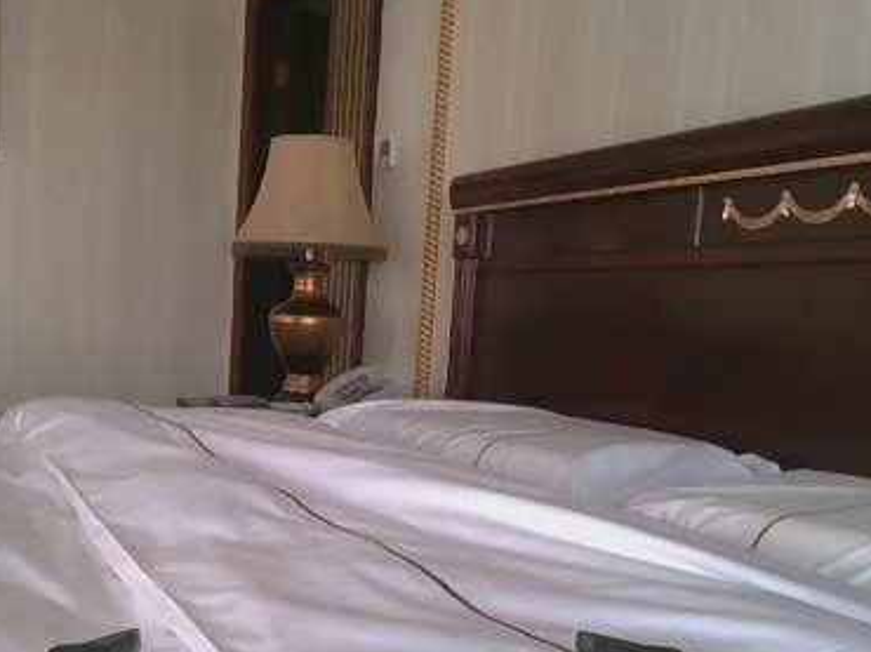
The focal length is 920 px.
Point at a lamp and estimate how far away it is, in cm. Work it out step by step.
Location: (309, 213)
Endpoints: (277, 137), (336, 340)
Size in pixels = sqrt((336 - 277)^2 + (340 - 137)^2) = 211 px
Physical size ≈ 57.3 cm
Depth = focal length * physical size / size in pixels = 920 * 57.3 / 211 = 249.8 cm
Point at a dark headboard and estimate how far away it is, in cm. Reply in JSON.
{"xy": [674, 283], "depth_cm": 158.3}
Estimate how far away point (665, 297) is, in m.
1.607
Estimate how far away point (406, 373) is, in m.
2.493
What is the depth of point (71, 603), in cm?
76.1
